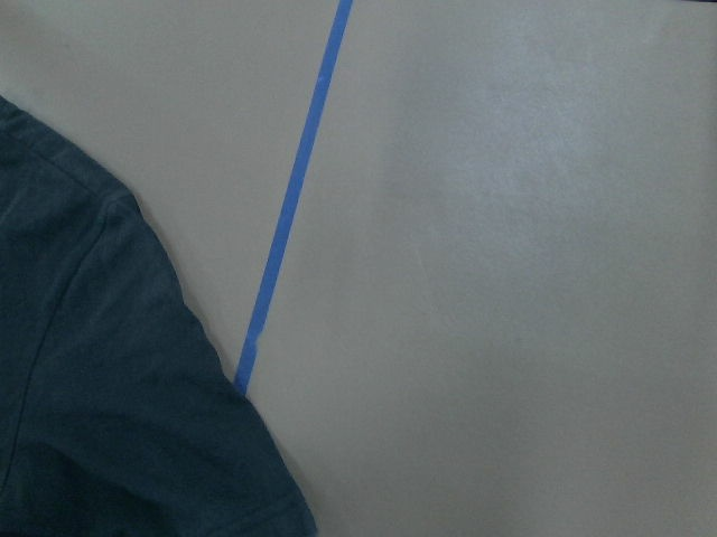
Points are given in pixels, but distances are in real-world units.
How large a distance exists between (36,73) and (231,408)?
30.9 centimetres

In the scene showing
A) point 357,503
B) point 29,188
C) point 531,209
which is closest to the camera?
point 357,503

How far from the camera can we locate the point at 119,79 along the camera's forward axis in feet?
1.28

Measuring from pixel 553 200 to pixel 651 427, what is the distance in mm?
138

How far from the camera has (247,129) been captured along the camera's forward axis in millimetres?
361

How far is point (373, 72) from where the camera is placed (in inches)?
14.06

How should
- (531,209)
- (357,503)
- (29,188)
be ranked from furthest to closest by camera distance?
(29,188) → (531,209) → (357,503)

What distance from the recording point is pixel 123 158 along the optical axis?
14.60 inches

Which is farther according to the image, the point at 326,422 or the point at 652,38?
the point at 652,38

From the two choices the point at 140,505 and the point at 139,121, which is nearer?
the point at 140,505

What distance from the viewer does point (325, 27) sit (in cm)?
37.2

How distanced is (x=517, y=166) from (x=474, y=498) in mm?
197

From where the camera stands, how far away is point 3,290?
1.124 feet

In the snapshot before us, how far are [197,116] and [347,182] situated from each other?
0.405 ft

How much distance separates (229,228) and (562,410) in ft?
0.76

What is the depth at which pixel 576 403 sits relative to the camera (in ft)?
0.93

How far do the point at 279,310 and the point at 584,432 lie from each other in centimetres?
18.9

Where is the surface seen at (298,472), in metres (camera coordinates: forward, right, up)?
(0.300, -0.036, -0.119)

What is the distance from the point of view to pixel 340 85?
1.177 feet

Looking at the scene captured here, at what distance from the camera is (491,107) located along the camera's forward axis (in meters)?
0.34

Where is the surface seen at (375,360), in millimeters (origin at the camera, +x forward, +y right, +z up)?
(308, 9, -56)

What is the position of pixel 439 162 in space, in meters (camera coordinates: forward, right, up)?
(0.333, 0.051, 0.067)

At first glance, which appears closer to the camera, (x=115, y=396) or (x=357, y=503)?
(x=357, y=503)
